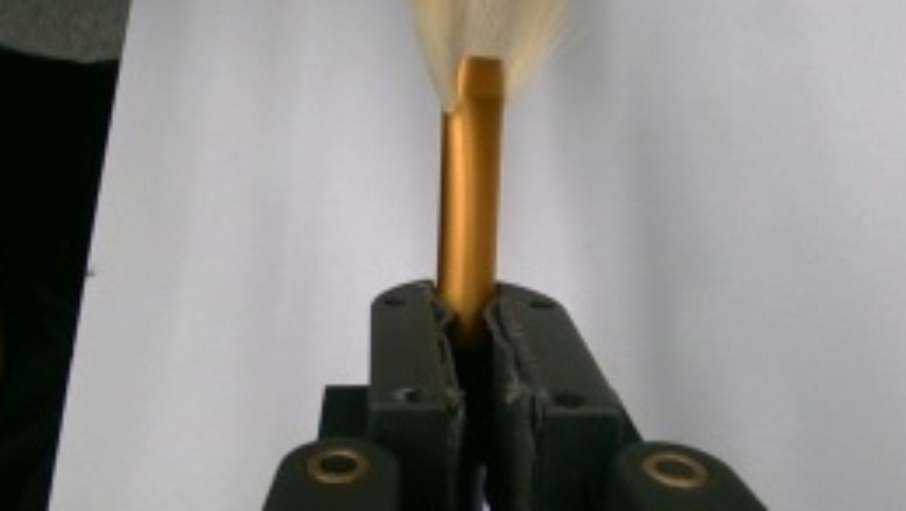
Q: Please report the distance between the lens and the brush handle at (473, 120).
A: Roughly 9.5 cm from the viewpoint.
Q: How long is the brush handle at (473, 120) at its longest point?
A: Somewhere around 3.7 cm.
